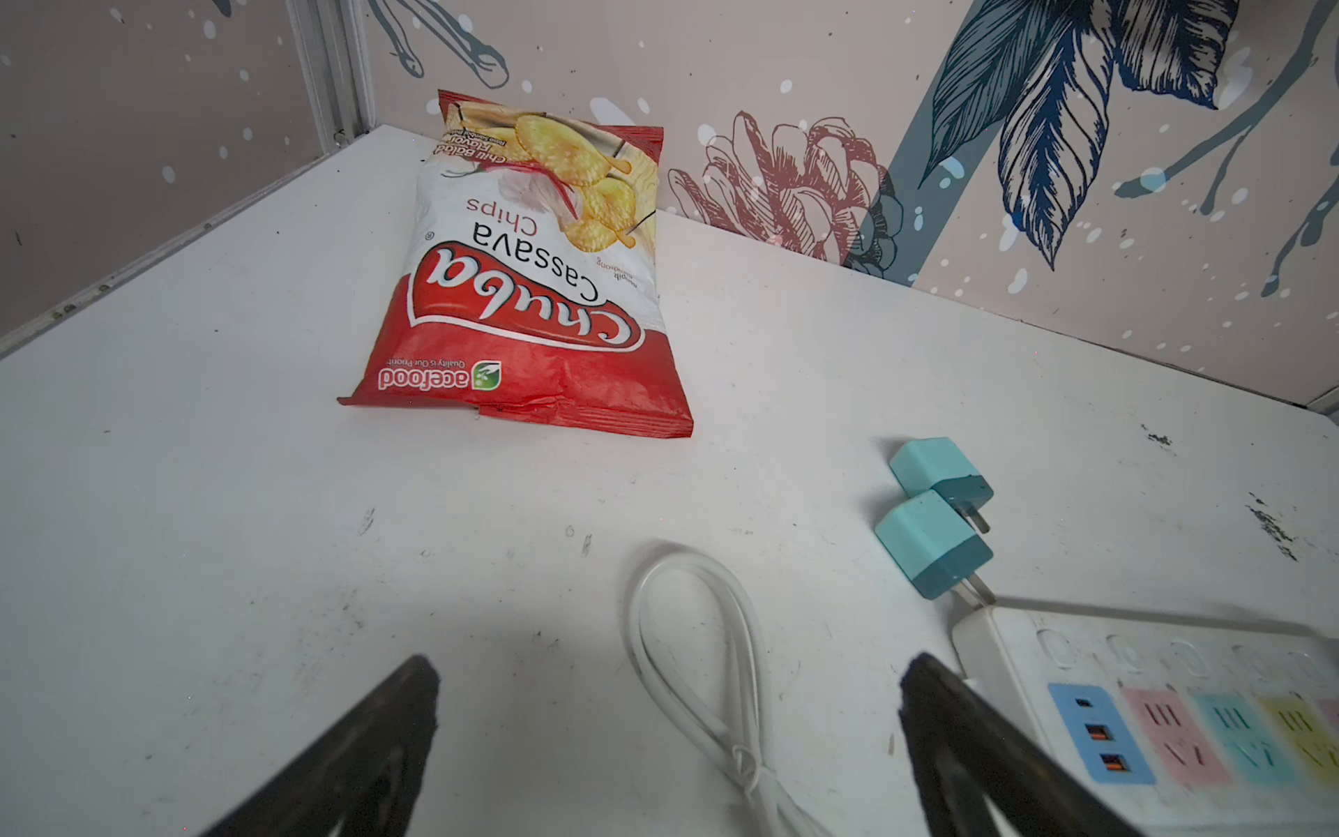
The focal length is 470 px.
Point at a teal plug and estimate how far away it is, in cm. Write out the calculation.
Pixel: (932, 542)
Endpoints: (901, 569), (961, 517)
Apparent size = sqrt((961 - 901)^2 + (569 - 517)^2) = 79 px
Real size: about 4.4 cm
Depth = focal length * real size / apparent size = 470 * 4.4 / 79 = 26.2 cm
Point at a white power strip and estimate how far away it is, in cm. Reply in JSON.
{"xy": [1188, 722], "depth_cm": 21.3}
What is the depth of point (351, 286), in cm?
30.6
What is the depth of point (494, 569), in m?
0.212
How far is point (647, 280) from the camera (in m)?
0.360
